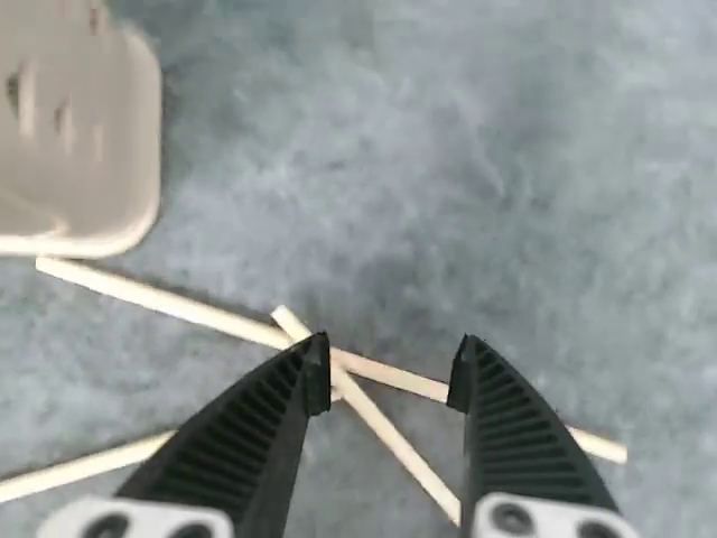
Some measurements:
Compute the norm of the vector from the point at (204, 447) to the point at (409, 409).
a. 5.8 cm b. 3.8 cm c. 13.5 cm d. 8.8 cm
d
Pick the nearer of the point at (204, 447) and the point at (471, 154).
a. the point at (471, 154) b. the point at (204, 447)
b
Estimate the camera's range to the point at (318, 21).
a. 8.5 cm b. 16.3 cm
b
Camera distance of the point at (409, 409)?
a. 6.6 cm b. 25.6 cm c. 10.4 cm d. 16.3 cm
d
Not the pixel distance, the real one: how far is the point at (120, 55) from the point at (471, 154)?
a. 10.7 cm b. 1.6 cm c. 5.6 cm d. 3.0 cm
a
